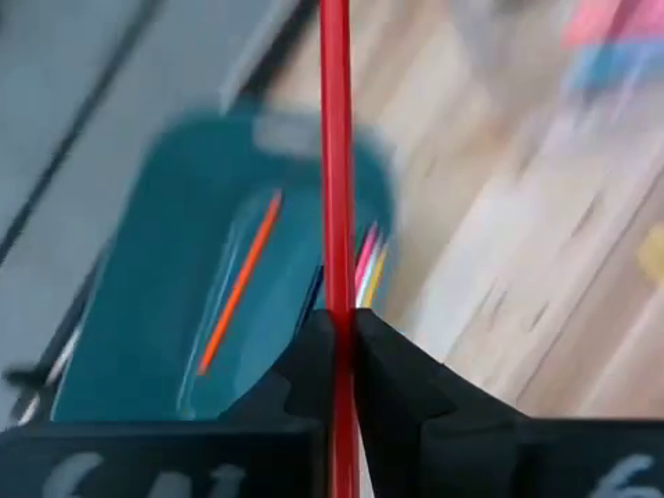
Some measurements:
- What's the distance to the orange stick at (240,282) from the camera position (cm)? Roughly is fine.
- Its depth is about 41 centimetres.
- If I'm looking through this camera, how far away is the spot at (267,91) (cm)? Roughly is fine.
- Looks like 45 centimetres.
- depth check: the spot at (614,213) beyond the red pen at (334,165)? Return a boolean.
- True
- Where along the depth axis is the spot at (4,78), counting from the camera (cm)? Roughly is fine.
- Close to 191 centimetres.
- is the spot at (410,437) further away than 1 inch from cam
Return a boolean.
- True
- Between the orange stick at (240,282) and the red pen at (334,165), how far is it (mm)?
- Just about 310 millimetres.
